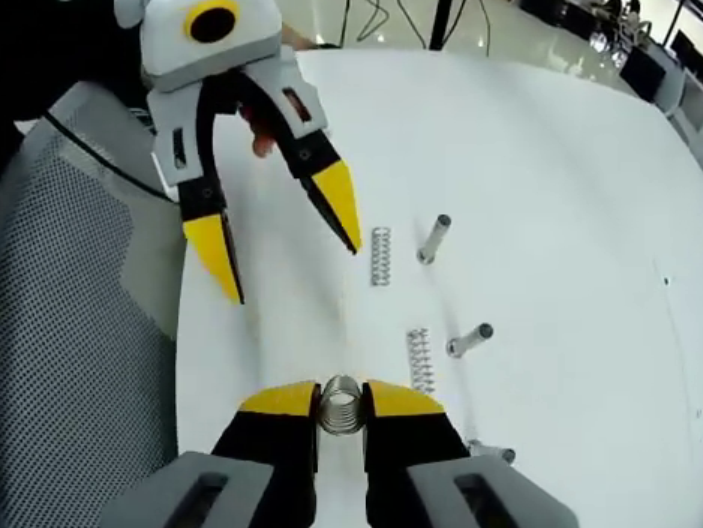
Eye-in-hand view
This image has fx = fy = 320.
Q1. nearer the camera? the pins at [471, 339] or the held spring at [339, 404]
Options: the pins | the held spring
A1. the held spring

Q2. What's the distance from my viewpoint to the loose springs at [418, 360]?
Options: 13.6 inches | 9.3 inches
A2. 9.3 inches

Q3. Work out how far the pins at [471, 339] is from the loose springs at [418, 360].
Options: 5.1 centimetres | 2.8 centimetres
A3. 5.1 centimetres

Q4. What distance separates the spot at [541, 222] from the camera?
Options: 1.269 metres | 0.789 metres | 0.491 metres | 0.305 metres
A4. 0.305 metres

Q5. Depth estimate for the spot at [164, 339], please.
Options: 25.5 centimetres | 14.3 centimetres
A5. 25.5 centimetres

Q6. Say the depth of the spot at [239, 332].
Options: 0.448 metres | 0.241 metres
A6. 0.241 metres

